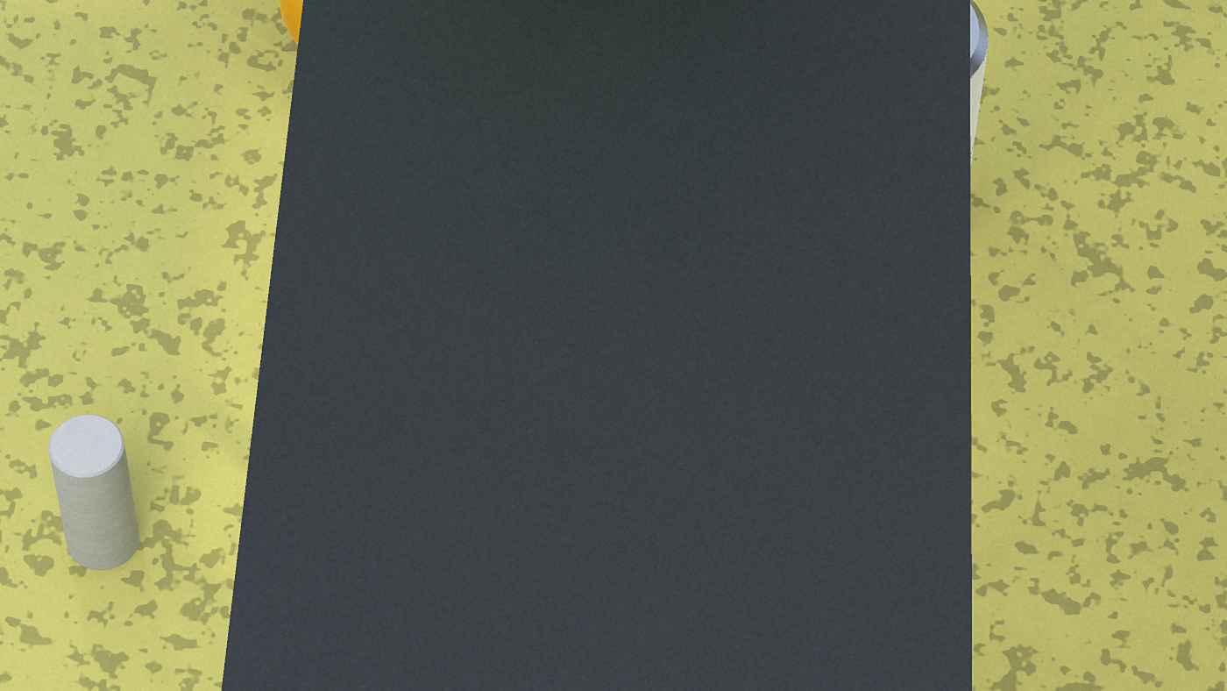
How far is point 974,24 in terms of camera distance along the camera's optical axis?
62.96 inches

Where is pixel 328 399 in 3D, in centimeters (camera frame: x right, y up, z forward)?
(-6.8, -1.3, 94.7)

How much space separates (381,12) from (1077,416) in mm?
683

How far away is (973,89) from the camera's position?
1600 millimetres

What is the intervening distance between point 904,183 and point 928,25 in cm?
5.1

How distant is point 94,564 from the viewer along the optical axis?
1588 millimetres

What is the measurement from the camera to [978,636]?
158.0 cm

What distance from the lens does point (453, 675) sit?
2.970 feet

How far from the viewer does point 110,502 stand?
1554mm

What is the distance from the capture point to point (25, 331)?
5.438ft

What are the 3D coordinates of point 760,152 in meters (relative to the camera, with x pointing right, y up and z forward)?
(0.037, 0.048, 0.991)

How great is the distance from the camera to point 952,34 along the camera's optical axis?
3.322 ft

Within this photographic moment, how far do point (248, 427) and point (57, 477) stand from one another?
11.1 centimetres

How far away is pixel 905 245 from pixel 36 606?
0.690m

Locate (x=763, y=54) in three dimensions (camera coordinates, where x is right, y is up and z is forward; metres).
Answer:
(0.038, 0.074, 1.008)

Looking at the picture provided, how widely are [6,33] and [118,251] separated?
0.427 feet

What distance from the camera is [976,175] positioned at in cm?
170.9

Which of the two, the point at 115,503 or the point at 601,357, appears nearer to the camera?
the point at 601,357

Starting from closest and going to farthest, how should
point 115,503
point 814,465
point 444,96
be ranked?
point 814,465
point 444,96
point 115,503

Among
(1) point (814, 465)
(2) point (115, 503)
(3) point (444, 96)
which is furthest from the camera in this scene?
(2) point (115, 503)

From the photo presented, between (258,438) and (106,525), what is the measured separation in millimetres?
637
